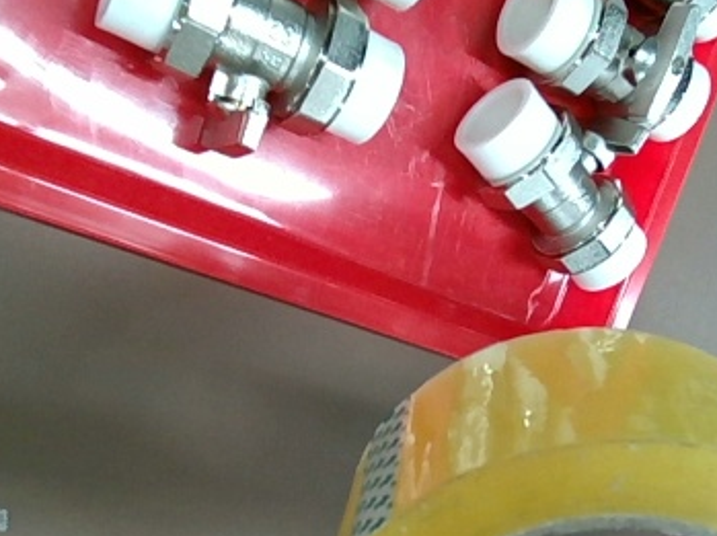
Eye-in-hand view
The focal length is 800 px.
Which has the larger distance to the camera, point (319, 27) or point (434, 237)? Answer in a sentence.
Answer:
In terms of distance to the camera, between point (319, 27) and point (434, 237) the larger belongs to point (434, 237).
At what distance from the camera does point (600, 300) appear? Round it. Tell me briefly.
Answer:
Measured from the camera, point (600, 300) is 40 cm away.
Report the point-to-point distance between point (212, 179) and point (362, 346). Round it. Tell me briefly.
Answer:
Point (212, 179) and point (362, 346) are 10 cm apart.
depth from camera for point (218, 473)
Round it. Tell me briefly.
Answer:
The camera is separated from point (218, 473) by 35 cm.
50 cm — is point (362, 346) closer than that to the camera?
Answer:
yes
How far away does point (268, 136) sit from the point where this was shot? Round it. Tell me briefly.
Answer:
Along the camera's viewing axis, point (268, 136) is 33 cm out.
